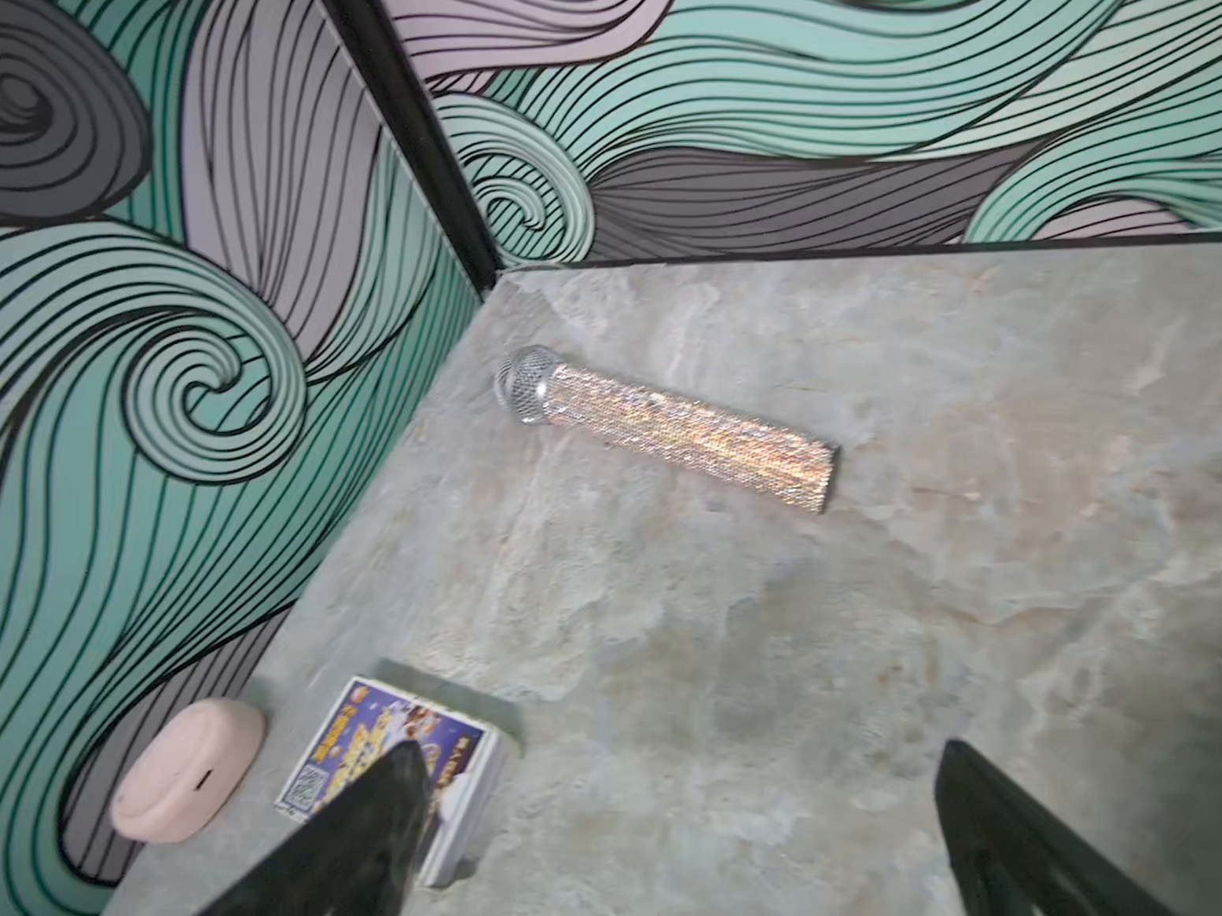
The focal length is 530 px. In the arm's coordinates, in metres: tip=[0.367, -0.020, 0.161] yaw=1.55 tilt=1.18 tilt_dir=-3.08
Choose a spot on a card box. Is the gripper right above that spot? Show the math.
Card box: pixel (361, 731)
Going straight down, the gripper lands at: (751, 860)
Offset right in the picture ≈ -0.176 m
Offset up in the picture ≈ 0.049 m
Picture right, in the arm's axes = (cos(yaw), sin(yaw)) = (cos(1.55), sin(1.55)) = (0.021, 1.000)
Picture up, in the arm's axes = (-sin(yaw), cos(yaw)) = (-1.000, 0.021)
Move = offset right · picture right + offset up · picture up = -0.176 · (0.021, 1.000) + 0.049 · (-1.000, 0.021) = (-0.053, -0.175) m
Target = tip + move = (0.367, -0.020) + (-0.053, -0.175) = (0.314, -0.195) m
Length of the move = √((-0.053)² + (-0.175)²) = 0.183 m
Lined up (within 0.02 m)? 0.183 ≥ 0.02, so no
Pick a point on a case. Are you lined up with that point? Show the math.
Case: pixel (183, 770)
Going straight down, the gripper lands at: (751, 860)
Offset right in the picture ≈ -0.259 m
Offset up in the picture ≈ 0.037 m
Picture right, in the arm's axes = (cos(yaw), sin(yaw)) = (cos(1.55), sin(1.55)) = (0.021, 1.000)
Picture up, in the arm's axes = (-sin(yaw), cos(yaw)) = (-1.000, 0.021)
Move = offset right · picture right + offset up · picture up = -0.259 · (0.021, 1.000) + 0.037 · (-1.000, 0.021) = (-0.042, -0.258) m
Target = tip + move = (0.367, -0.020) + (-0.042, -0.258) = (0.325, -0.278) m
Length of the move = √((-0.042)² + (-0.258)²) = 0.261 m
Lined up (within 0.02 m)? 0.261 ≥ 0.02, so no
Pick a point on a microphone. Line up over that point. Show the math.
Microphone: pixel (673, 426)
Going straight down, the gripper lands at: (751, 860)
Offset right in the picture ≈ -0.023 m
Offset up in the picture ≈ 0.190 m
Picture right, in the arm's axes = (cos(yaw), sin(yaw)) = (cos(1.55), sin(1.55)) = (0.021, 1.000)
Picture up, in the arm's axes = (-sin(yaw), cos(yaw)) = (-1.000, 0.021)
Move = offset right · picture right + offset up · picture up = -0.023 · (0.021, 1.000) + 0.190 · (-1.000, 0.021) = (-0.190, -0.019) m
Target = tip + move = (0.367, -0.020) + (-0.190, -0.019) = (0.177, -0.039) m
Length of the move = √((-0.190)² + (-0.019)²) = 0.191 m
Already lined up (within 0.02 m)? 0.191 ≥ 0.02, so no
